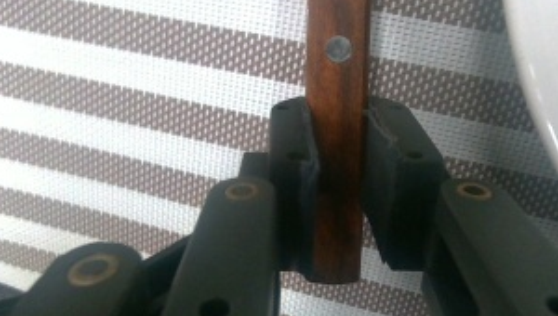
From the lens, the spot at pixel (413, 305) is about 4.8 in away.
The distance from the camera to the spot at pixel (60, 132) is 5.4 in.
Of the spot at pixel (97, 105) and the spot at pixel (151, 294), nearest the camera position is the spot at pixel (151, 294).
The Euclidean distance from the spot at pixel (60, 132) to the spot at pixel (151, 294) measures 3.5 in.
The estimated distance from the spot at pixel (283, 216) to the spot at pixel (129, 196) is 2.9 in.
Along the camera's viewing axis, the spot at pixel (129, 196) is 5.4 in out.
